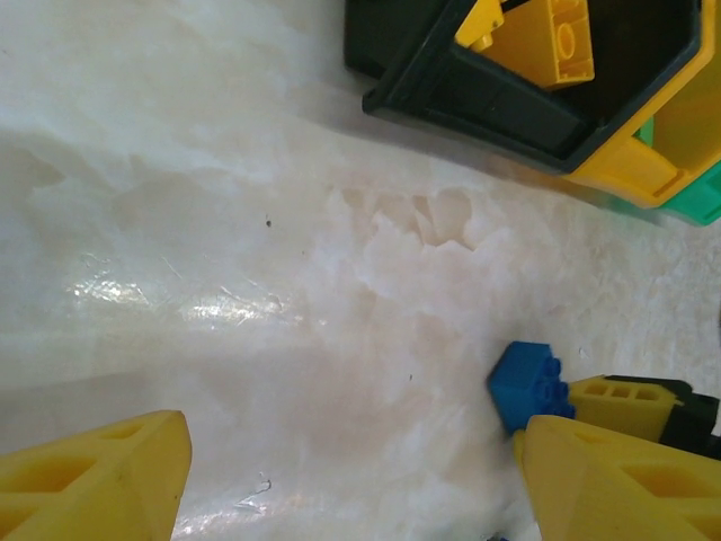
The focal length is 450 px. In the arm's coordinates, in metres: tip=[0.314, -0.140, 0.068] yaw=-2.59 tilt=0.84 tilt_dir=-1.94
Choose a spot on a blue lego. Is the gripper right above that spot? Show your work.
Blue lego: pixel (526, 388)
Going straight down, the gripper lands at: (237, 388)
Gap right in the picture ≈ 0.132 m
Gap up in the picture ≈ -0.017 m
Picture right, in the arm's axes = (cos(yaw), sin(yaw)) = (cos(-2.59), sin(-2.59)) = (-0.852, -0.524)
Picture up, in the arm's axes = (-sin(yaw), cos(yaw)) = (0.524, -0.852)
Move = gap right · picture right + gap up · picture up = 0.132 · (-0.852, -0.524) + (-0.017) · (0.524, -0.852) = (-0.121, -0.055) m
New position = tip + move = (0.314, -0.140) + (-0.121, -0.055) = (0.193, -0.195) m
Distance to move = √((-0.121)² + (-0.055)²) = 0.133 m
Lined up (within 0.02 m)? 0.133 ≥ 0.02, so no
